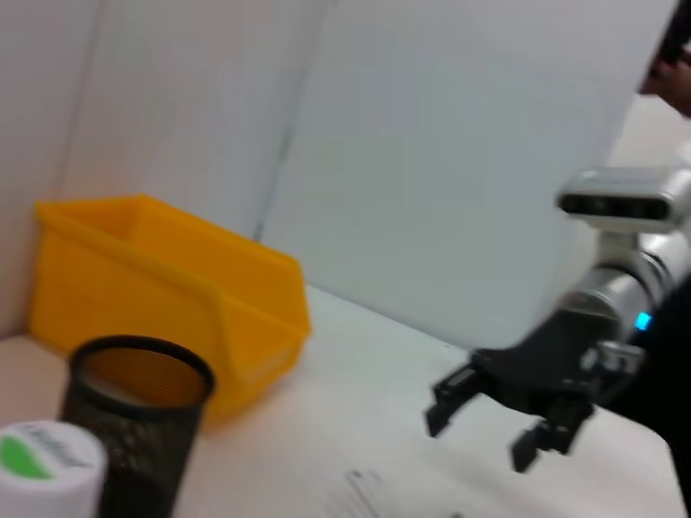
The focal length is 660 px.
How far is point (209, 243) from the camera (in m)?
0.632
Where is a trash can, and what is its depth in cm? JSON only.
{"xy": [174, 292], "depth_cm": 50.6}
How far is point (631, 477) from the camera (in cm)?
67.1
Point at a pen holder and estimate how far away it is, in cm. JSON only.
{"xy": [135, 422], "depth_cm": 34.5}
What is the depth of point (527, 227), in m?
0.842
